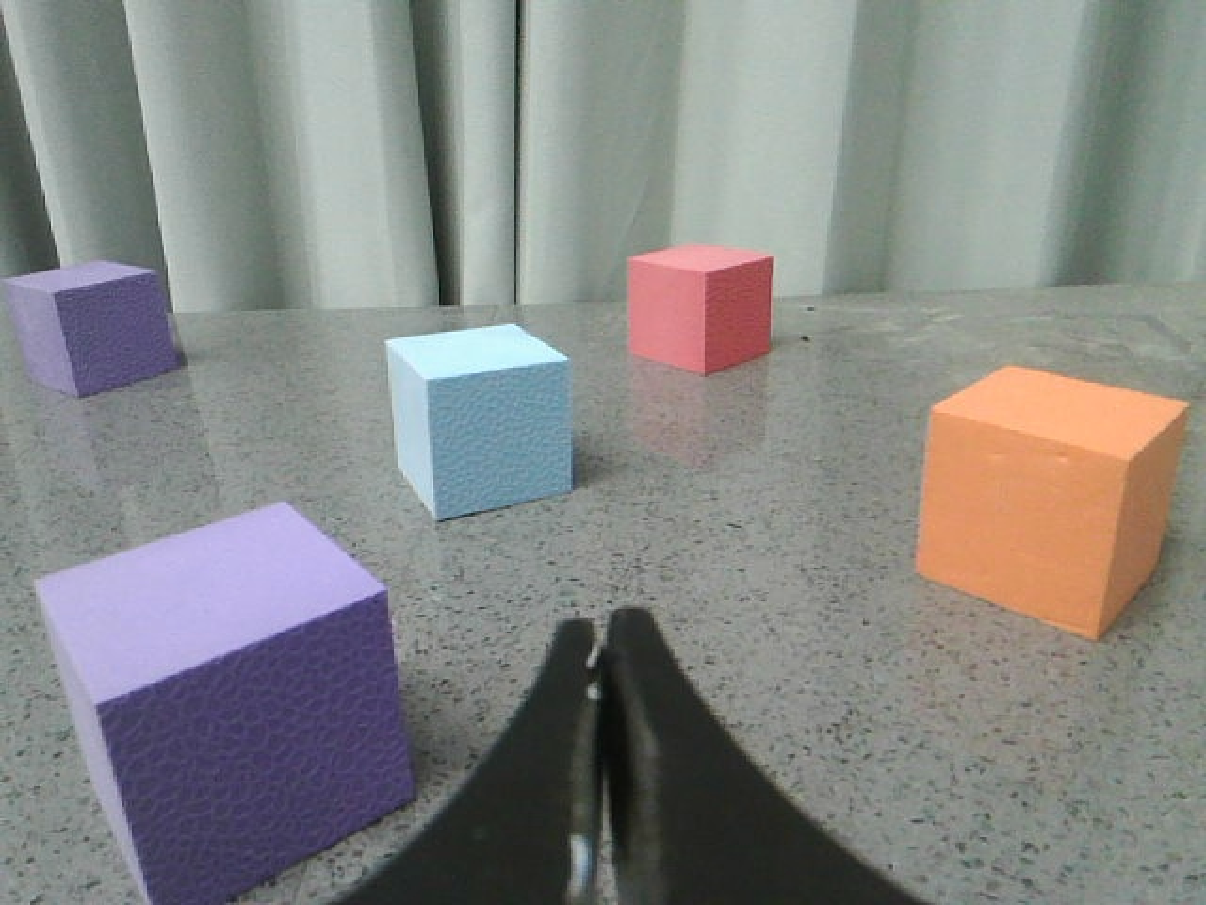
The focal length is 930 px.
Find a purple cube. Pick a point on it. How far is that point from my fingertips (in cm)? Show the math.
Where the fingertips would meet: pixel (621, 685), depth: about 11.7 cm
Purple cube: pixel (223, 649), depth: about 19.1 cm
Ahead = object depth - fingertip depth = 19.1 - 11.7 = 7.4 cm
Right of the fingertips: about -7.9 cm
Down from the fingertips: about 1.3 cm
Total distance = sqrt(ahead^2 + right^2 + down^2) = sqrt(7.4^2 + (-7.9)^2 + 1.3^2) = 10.9 cm
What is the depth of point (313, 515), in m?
0.38
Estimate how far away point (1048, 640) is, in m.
0.29
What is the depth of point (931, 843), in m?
0.22
